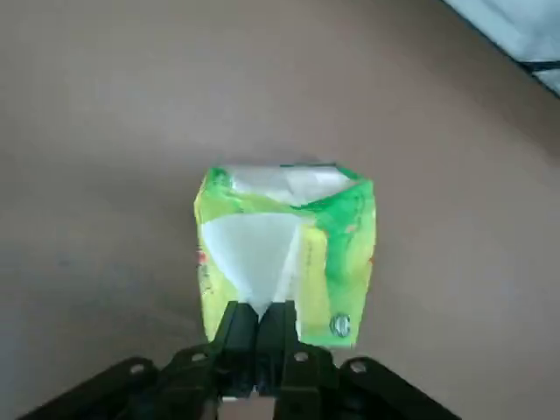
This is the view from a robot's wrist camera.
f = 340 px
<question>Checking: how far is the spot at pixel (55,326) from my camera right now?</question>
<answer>25.0 centimeters.</answer>
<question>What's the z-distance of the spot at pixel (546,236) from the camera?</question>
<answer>Estimated at 30.3 centimeters.</answer>
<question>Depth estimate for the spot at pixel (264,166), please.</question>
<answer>About 25.5 centimeters from the camera.</answer>
